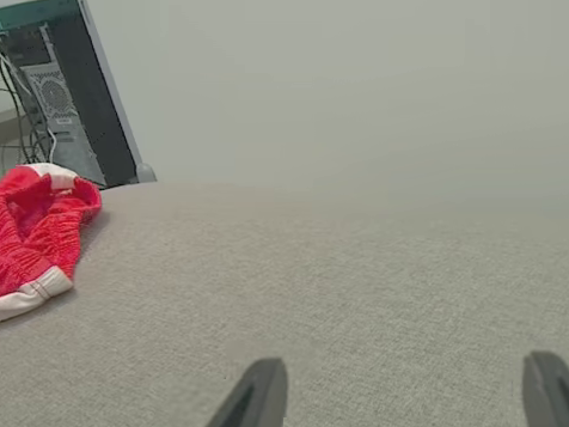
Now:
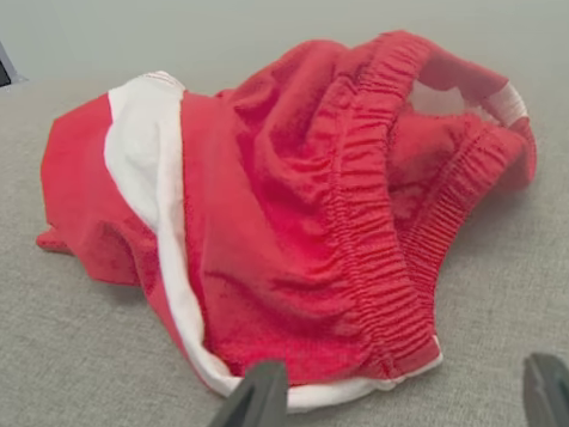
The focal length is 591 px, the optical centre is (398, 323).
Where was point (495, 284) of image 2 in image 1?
out of view
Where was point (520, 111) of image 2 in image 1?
out of view
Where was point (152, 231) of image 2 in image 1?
out of view
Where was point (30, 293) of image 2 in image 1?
out of view
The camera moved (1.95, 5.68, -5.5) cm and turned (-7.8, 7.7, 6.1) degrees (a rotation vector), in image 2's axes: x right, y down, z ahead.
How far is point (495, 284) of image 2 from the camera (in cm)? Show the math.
Match in image 1: out of view, so can't triangulate
Estimated depth ≈ 21.6 cm
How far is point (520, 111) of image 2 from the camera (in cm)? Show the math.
Match in image 1: out of view, so can't triangulate
Estimated depth ≈ 26.0 cm
